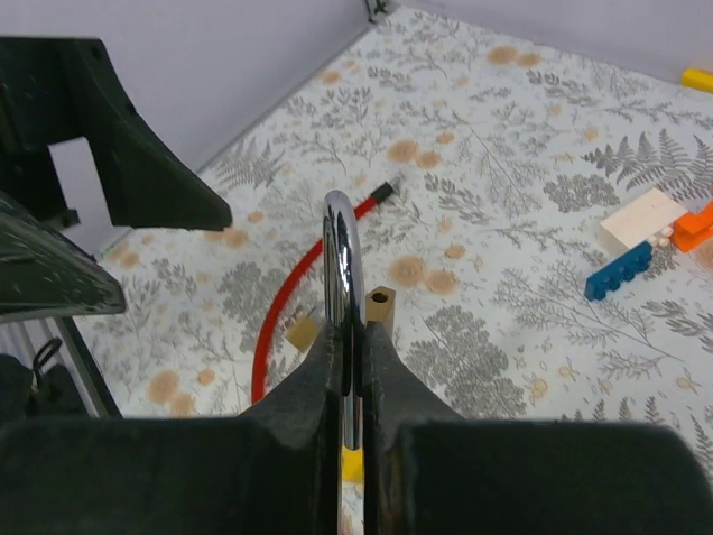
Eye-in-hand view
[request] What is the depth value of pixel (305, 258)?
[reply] about 56.9 cm
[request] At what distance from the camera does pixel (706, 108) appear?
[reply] about 51.6 cm
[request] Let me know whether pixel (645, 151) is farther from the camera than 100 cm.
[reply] no
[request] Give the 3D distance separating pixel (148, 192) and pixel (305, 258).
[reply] about 31.4 cm
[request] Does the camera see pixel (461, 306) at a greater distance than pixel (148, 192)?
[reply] yes
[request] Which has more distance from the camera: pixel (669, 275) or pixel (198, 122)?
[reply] pixel (198, 122)
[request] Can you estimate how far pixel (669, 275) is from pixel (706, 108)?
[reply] about 21.6 cm
